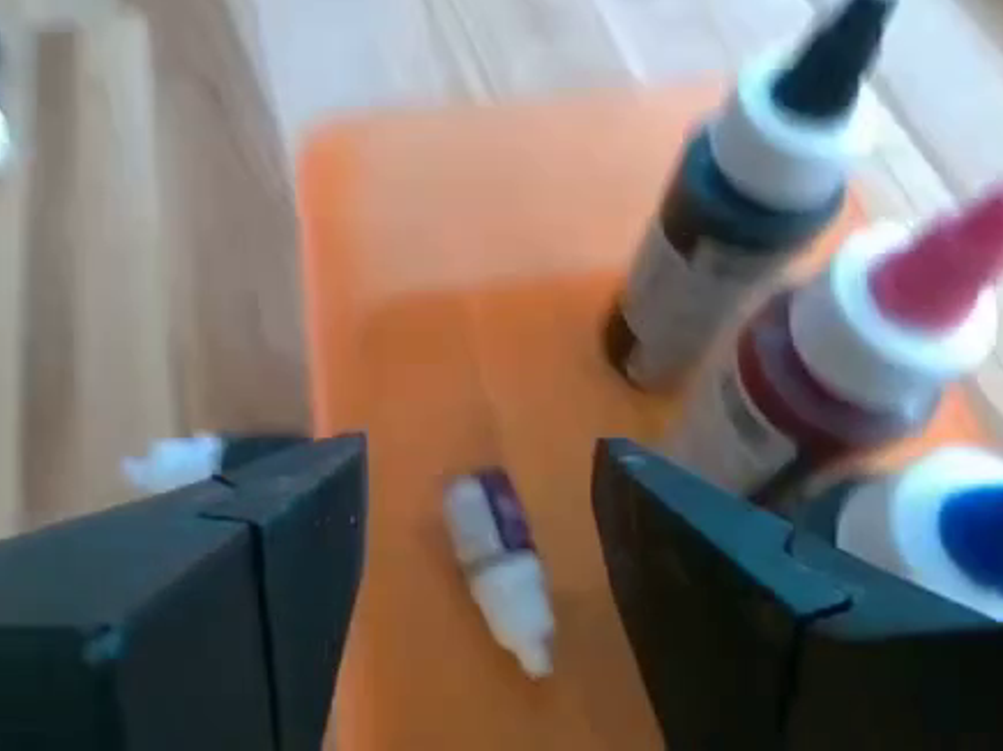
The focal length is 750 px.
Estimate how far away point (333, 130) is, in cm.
26.7
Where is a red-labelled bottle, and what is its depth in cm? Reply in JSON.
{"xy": [854, 349], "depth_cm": 12.0}
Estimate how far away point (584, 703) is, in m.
0.178
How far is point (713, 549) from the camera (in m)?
0.071
